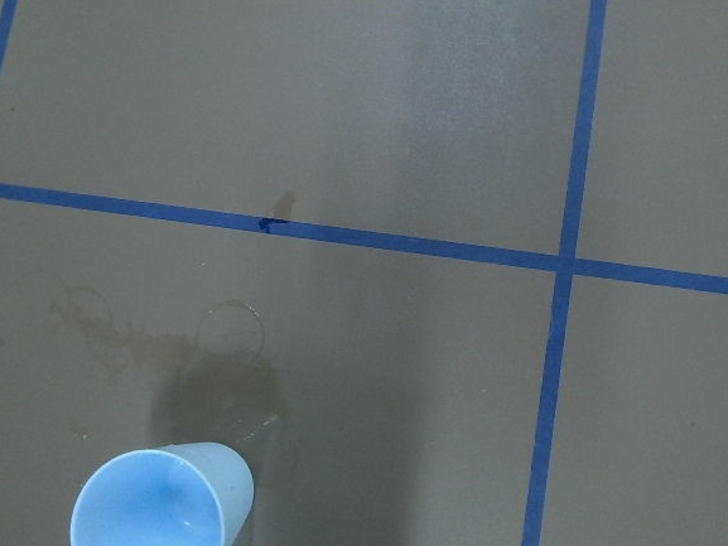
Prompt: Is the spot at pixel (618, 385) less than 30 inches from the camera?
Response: Yes.

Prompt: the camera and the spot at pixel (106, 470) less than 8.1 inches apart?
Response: No.

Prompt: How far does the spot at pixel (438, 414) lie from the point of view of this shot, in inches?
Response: About 13.9 inches.

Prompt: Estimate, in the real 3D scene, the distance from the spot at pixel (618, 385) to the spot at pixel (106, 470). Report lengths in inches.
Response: About 11.3 inches.

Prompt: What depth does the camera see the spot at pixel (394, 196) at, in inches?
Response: About 14.6 inches.

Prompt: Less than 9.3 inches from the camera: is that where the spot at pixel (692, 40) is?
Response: No.

